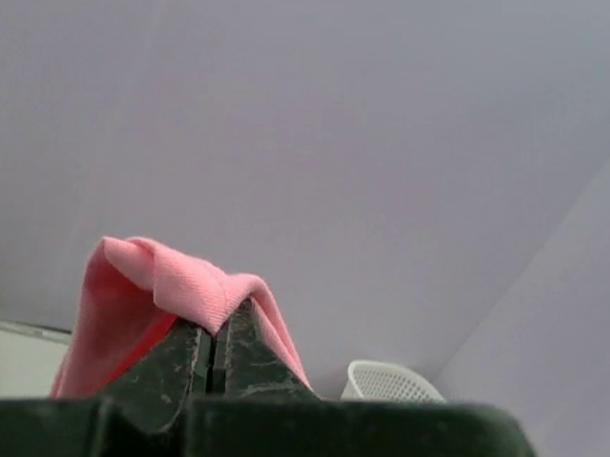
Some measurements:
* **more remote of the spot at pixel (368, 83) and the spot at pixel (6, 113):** The spot at pixel (368, 83).
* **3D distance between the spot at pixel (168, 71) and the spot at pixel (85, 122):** 13.6 centimeters.
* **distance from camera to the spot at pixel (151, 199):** 83.6 centimeters.
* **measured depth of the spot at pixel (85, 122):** 74.7 centimeters.
